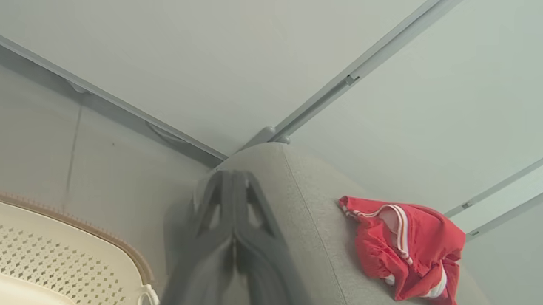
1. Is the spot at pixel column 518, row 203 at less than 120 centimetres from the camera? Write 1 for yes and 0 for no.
0
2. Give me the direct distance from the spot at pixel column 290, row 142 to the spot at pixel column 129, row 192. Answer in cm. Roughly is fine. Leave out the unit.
51
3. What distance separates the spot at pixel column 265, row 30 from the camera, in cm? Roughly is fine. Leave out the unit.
82
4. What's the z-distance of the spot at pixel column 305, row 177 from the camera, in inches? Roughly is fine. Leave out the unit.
26
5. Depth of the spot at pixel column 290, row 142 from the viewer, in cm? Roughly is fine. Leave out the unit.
111
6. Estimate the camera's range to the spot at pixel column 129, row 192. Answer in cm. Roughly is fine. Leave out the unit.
79
